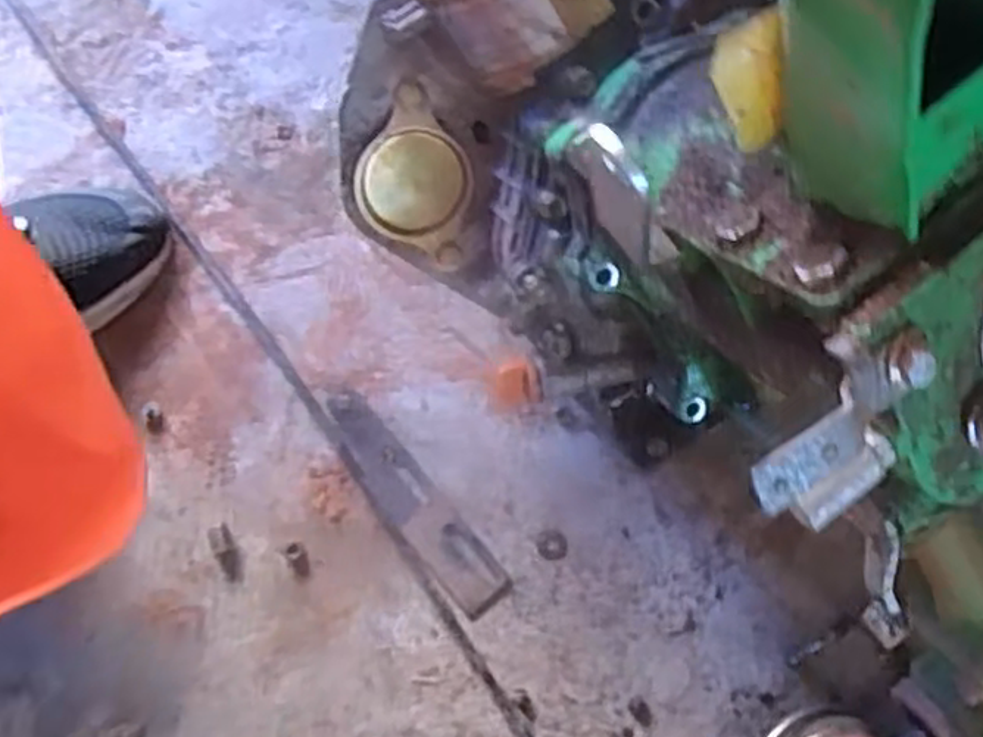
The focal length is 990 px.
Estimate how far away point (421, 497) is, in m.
0.67
